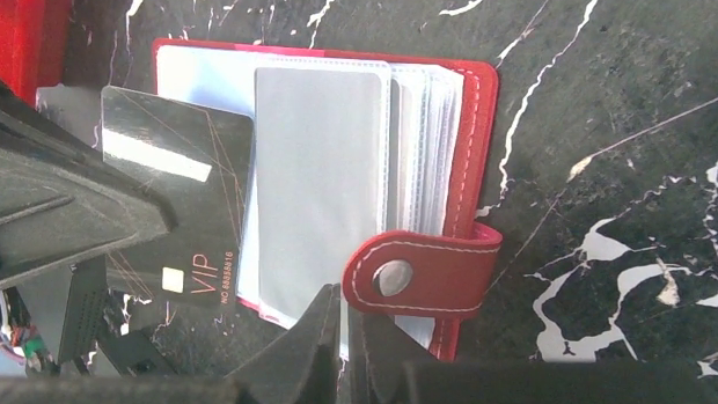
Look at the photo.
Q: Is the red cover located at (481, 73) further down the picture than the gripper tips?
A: No
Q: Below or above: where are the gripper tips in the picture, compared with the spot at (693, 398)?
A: Above
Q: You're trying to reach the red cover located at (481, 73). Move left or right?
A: Right
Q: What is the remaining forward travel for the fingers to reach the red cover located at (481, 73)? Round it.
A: 3 cm
